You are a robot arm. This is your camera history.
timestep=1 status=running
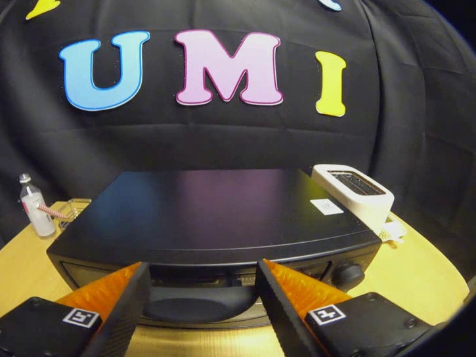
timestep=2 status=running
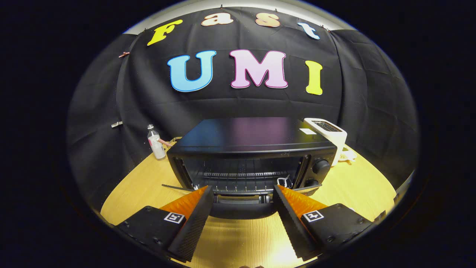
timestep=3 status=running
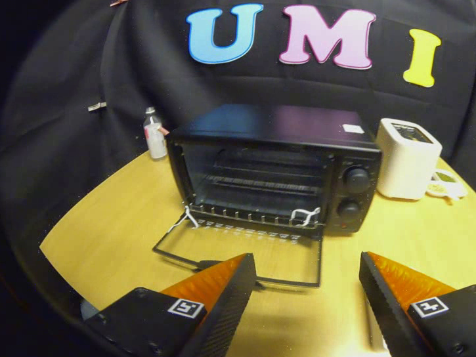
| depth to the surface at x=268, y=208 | 39.7 cm |
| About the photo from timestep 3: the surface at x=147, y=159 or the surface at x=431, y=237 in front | the surface at x=431, y=237 |
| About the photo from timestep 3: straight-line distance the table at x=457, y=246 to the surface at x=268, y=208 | 39.6 cm |
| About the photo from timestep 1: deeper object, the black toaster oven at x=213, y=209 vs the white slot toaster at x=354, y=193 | the white slot toaster |
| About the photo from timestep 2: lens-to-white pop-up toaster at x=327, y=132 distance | 33.6 cm |
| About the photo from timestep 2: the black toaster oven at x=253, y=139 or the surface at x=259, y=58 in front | the black toaster oven at x=253, y=139 |
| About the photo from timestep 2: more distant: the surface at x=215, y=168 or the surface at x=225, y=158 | the surface at x=215, y=168 |
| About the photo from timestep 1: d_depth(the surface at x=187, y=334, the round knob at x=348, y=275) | 4.5 cm |
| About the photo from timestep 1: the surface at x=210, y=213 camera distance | 21.9 cm |
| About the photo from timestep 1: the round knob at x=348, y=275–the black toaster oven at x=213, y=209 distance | 16.9 cm |
